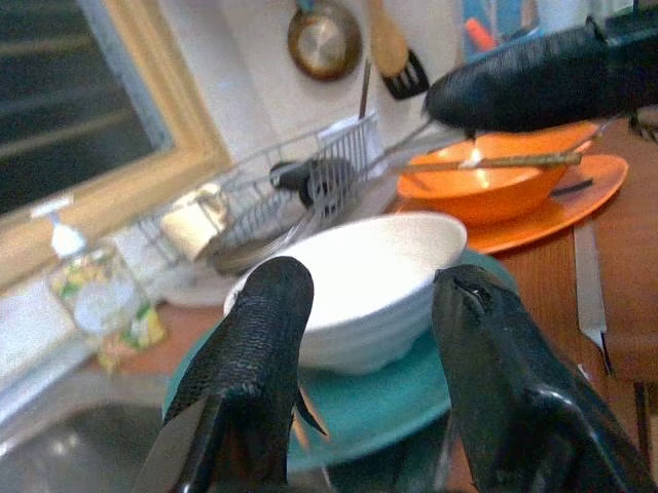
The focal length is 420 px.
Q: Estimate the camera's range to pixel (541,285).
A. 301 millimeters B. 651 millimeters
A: A
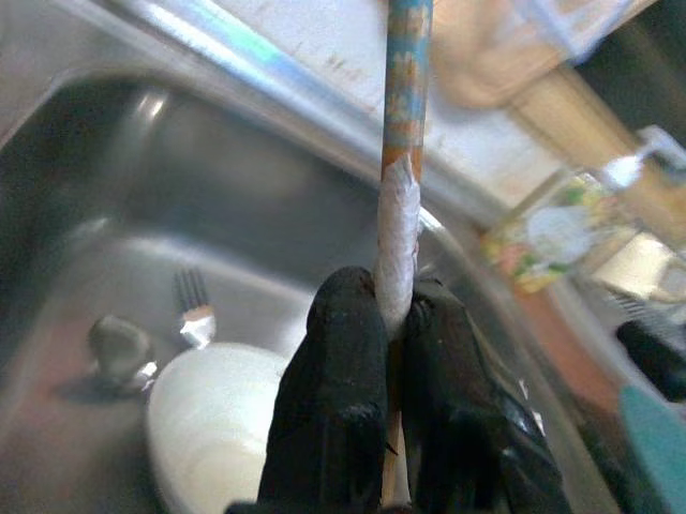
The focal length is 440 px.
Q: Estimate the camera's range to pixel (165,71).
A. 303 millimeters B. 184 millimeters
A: A
